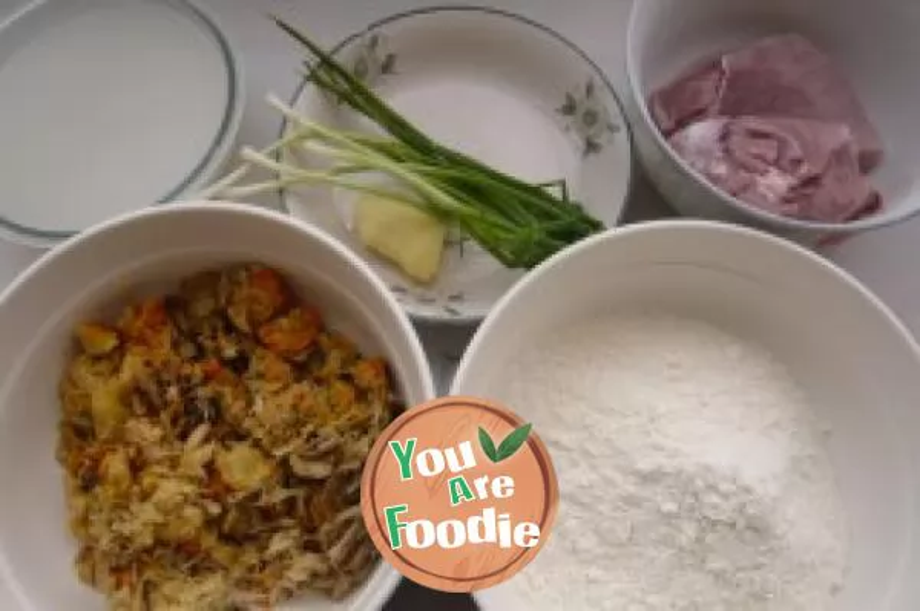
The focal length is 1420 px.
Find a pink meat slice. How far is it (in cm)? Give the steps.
Position in the image: (770, 92)
Opposite edges: (657, 92), (859, 101)
Size in the image = √((859 - 657)² + (101 - 92)²) = 202 px
Real size ≈ 10.0 cm
Depth = focal length · real size / size in the image = 1420 · 10.0 / 202 = 70.3 cm
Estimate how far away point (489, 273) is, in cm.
68.4
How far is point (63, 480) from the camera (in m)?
0.619
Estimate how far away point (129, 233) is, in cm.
60.4
